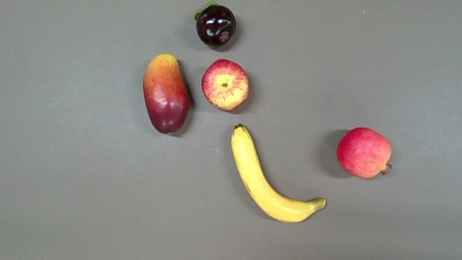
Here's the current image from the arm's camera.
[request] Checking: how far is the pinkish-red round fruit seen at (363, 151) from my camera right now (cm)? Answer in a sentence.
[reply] The pinkish-red round fruit seen at (363, 151) has a depth from the camera of 54.3 centimetres.
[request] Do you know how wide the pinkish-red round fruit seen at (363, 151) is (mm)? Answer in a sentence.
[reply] A grasp on the pinkish-red round fruit seen at (363, 151) requires a jaw opening of about 78 millimetres.
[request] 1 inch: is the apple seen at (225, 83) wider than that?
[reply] yes
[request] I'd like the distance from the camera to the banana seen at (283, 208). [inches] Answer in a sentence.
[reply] The camera is separated from the banana seen at (283, 208) by 23.3 inches.
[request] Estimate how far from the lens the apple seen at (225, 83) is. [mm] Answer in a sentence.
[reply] The apple seen at (225, 83) sits 550 millimetres from the camera.
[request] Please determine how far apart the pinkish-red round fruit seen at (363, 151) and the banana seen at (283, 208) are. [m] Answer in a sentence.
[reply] The distance from the pinkish-red round fruit seen at (363, 151) to the banana seen at (283, 208) is 0.151 metres.
